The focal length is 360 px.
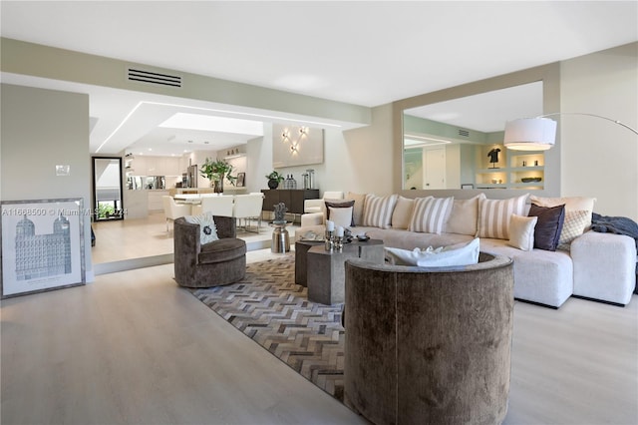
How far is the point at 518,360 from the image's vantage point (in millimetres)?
2293

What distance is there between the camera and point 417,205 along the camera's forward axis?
521 centimetres

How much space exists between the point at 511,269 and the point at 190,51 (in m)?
3.85

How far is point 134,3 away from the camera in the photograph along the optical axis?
2871 mm

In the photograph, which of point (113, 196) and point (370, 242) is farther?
point (113, 196)

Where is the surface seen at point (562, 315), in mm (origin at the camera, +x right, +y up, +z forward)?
(2099, -888, 3059)

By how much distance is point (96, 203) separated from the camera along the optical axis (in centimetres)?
1112

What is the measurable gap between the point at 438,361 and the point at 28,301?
406cm

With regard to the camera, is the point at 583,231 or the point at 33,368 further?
the point at 583,231

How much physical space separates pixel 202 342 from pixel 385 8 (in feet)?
10.0

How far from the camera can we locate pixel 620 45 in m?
3.98

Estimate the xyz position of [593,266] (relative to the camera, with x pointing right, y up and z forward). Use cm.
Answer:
(261, -52, 337)

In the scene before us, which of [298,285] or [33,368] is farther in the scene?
[298,285]

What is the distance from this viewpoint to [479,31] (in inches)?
138

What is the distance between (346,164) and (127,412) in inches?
252

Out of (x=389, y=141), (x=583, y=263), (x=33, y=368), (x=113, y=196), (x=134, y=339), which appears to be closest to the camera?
(x=33, y=368)

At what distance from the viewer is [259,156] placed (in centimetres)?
1080

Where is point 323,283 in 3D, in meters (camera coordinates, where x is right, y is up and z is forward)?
(0.04, -0.67, 3.35)

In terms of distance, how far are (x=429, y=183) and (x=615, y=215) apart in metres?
2.54

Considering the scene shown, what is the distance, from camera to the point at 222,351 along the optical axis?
96.5 inches

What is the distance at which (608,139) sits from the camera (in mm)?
4152

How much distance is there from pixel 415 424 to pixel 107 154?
1238 cm

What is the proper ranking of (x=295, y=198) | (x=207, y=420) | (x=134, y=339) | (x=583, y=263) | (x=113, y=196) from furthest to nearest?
(x=113, y=196)
(x=295, y=198)
(x=583, y=263)
(x=134, y=339)
(x=207, y=420)
